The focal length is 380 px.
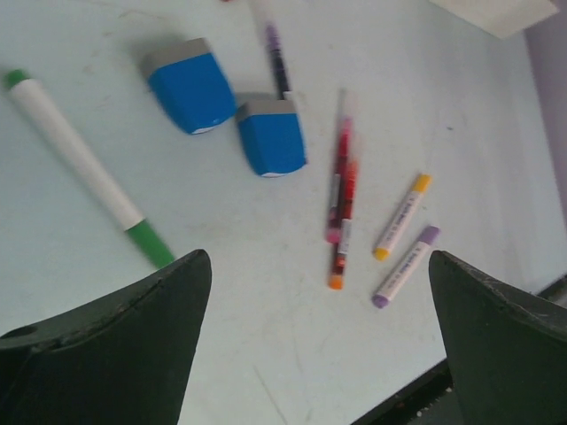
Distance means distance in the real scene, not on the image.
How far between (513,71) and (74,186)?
694mm

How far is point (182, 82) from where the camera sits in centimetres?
23.4

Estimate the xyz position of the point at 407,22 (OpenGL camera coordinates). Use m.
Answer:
(0.148, 0.226, -0.438)

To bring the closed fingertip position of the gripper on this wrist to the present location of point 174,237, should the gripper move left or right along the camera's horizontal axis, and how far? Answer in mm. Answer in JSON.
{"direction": "left", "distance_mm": 79}

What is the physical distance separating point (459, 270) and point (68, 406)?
0.104 metres

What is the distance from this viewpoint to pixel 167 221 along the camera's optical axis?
23.8 centimetres

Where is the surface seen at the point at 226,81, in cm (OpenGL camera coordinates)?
(-3.6, 8.5, -25.2)

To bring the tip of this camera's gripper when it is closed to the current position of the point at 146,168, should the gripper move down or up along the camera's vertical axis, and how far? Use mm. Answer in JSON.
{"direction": "up", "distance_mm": 45}

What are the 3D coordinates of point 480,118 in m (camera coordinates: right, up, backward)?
(0.281, 0.135, -0.516)

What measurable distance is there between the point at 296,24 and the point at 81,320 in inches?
12.22

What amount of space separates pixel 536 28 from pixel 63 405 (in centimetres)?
94.3

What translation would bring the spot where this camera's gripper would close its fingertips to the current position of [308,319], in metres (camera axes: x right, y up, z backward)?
(0.006, -0.062, -0.139)

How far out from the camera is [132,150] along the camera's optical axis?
233mm

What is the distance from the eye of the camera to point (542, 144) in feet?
2.139

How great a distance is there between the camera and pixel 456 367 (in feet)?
0.377

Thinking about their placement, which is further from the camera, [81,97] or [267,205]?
[267,205]

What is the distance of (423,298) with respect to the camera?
1.228 feet

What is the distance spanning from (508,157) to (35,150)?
0.590 metres

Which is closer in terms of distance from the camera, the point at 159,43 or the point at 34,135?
the point at 34,135

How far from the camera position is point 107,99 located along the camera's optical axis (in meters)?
0.230

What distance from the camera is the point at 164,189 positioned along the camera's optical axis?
240 mm

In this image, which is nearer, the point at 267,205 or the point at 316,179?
the point at 267,205

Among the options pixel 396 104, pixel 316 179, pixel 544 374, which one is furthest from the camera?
pixel 396 104

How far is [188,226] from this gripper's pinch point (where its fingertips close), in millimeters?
121

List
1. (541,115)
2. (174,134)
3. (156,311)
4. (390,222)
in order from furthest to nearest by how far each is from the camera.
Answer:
(541,115)
(390,222)
(174,134)
(156,311)

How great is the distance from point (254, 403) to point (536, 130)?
0.679 metres

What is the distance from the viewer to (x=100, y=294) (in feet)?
0.693
